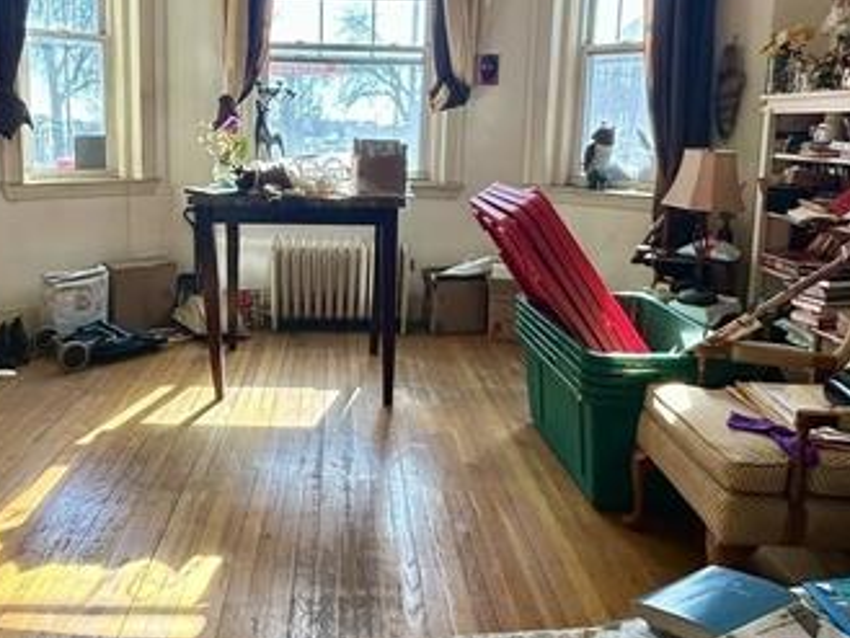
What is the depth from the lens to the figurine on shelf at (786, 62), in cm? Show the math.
Opposite edges: (789, 25), (789, 92)
Actual size across the line of sight ~ 28.9 cm
Apparent size = 92 - 25 = 67 px
Focal length ~ 770 px
Distance from the camera = focal length * actual size / apparent size = 770 * 28.9 / 67 = 332.1 cm
